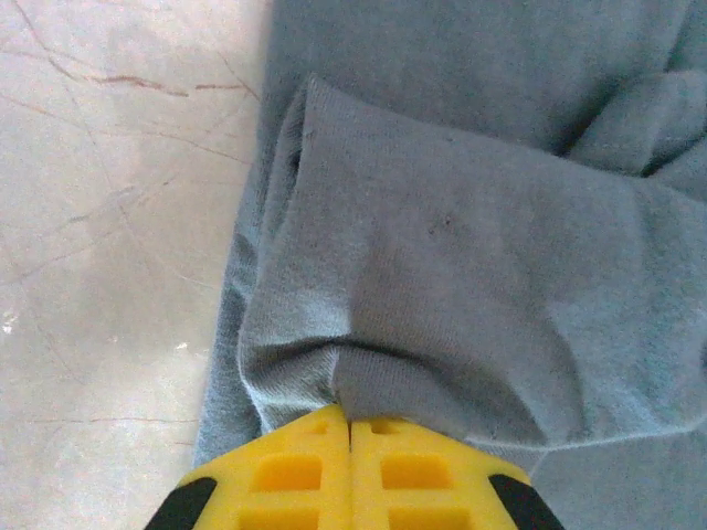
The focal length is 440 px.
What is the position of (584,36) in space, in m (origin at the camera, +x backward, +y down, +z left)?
(-0.108, -0.058, -0.060)

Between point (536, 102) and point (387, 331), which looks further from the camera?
point (536, 102)

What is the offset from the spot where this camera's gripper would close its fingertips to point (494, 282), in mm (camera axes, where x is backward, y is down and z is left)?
(-2, -32, -31)

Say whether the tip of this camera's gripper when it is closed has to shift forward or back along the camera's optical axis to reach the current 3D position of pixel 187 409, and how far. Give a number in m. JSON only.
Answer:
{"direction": "forward", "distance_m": 0.019}

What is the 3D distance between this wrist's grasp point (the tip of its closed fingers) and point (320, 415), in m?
0.013

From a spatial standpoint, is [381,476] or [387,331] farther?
[387,331]

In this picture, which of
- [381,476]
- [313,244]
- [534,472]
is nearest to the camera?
[381,476]

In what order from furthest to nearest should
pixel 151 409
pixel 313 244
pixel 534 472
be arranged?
pixel 534 472 > pixel 151 409 > pixel 313 244

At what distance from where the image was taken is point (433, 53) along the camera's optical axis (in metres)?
0.100

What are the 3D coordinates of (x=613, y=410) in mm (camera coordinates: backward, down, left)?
(-103, 34, -64)

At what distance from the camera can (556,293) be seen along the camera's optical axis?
0.320 ft

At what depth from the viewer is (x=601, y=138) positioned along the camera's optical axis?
0.107 metres

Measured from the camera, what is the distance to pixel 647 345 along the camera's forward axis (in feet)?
0.334

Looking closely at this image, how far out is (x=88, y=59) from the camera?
82mm

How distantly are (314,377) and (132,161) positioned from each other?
0.058 m

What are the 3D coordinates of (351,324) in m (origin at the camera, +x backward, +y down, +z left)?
(-0.086, 0.011, -0.001)

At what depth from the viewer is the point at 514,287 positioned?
0.096 metres

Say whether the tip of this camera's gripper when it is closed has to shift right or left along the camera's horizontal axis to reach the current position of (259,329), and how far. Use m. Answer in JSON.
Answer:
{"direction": "left", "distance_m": 0.018}

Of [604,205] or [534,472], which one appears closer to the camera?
[604,205]

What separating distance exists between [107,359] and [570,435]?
0.361 ft

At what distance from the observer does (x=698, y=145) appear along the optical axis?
110 millimetres

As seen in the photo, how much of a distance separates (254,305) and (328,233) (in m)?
0.021

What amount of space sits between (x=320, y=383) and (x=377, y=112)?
2.22 inches

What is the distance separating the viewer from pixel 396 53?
0.321ft

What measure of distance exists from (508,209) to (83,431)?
0.114 meters

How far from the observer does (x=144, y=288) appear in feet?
0.324
